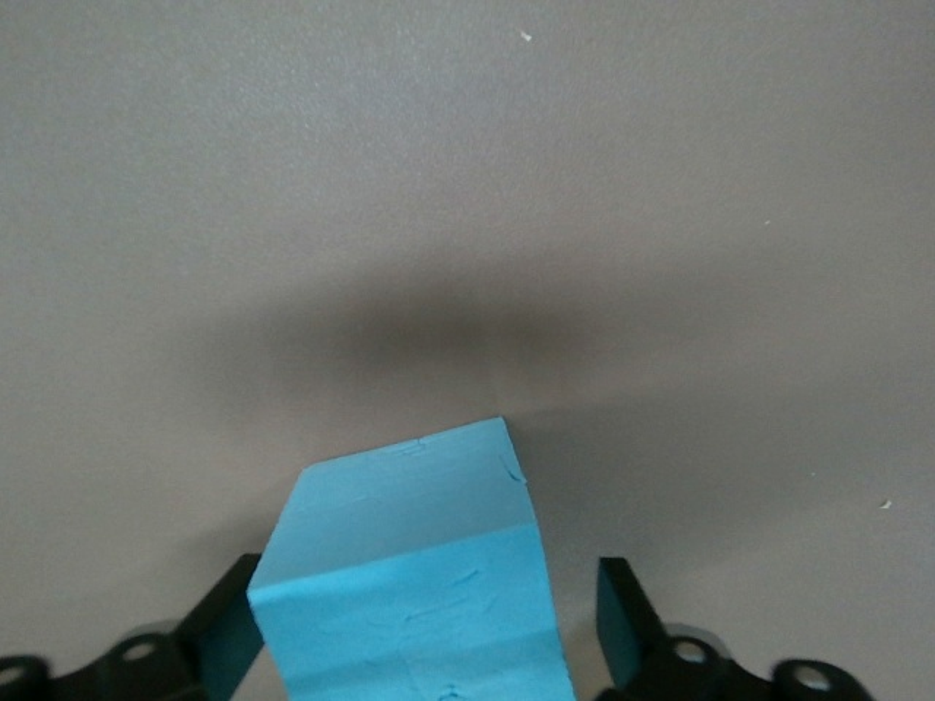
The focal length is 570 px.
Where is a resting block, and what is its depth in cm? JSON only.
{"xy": [401, 583], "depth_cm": 11.4}
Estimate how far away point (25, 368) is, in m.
0.154
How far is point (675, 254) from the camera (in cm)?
16.1
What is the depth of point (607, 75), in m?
0.147
